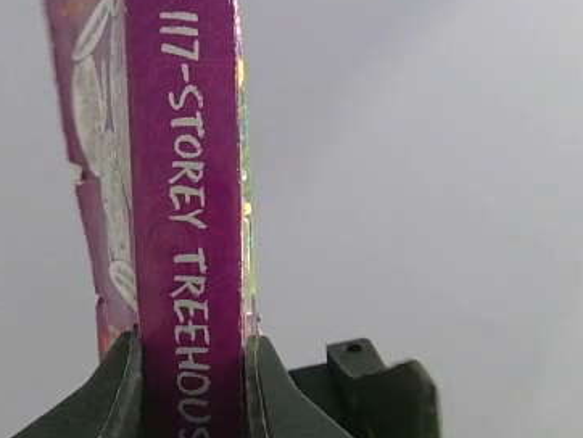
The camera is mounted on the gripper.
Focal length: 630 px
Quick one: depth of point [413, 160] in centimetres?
It's about 67.8 cm away.
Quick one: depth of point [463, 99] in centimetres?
It's about 67.9 cm away.
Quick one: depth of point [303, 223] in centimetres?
It's about 66.6 cm away.
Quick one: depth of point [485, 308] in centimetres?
It's about 71.6 cm away.
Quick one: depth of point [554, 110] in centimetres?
It's about 69.9 cm away.
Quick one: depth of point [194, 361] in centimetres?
It's about 12.6 cm away.
